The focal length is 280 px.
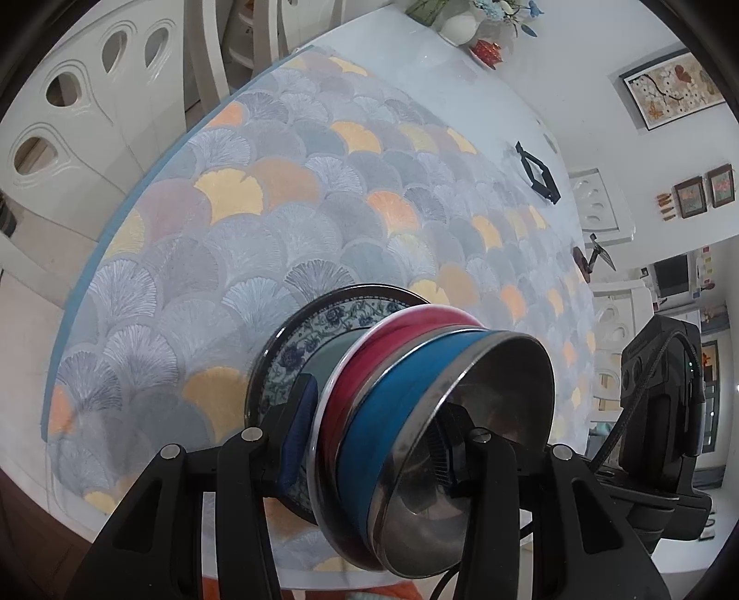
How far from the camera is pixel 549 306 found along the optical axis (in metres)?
0.374

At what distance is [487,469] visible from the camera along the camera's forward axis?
0.062 meters

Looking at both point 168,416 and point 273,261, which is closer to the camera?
point 168,416

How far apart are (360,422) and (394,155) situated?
0.875 feet

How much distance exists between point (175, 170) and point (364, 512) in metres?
0.234

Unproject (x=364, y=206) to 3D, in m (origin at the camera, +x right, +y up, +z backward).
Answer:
(-0.001, 0.087, -0.234)

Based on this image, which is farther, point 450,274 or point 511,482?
point 450,274

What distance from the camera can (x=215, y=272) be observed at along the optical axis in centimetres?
16.7

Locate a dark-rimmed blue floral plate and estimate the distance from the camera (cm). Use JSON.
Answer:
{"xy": [295, 336], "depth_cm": 17.2}

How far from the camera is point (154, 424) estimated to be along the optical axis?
0.425 feet

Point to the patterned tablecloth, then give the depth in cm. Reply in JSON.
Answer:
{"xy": [276, 207], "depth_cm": 19.5}

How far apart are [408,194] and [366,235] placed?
0.250ft

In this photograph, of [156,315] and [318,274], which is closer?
[156,315]

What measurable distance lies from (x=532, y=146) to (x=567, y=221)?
222 mm

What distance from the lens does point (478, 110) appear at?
1.469 ft

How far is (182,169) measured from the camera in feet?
0.525

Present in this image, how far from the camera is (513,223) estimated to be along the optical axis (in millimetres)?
359

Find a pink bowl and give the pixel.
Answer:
(369, 350)

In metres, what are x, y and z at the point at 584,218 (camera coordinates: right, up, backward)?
(0.703, 0.289, -0.681)

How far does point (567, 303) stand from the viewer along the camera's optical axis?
41.4 centimetres
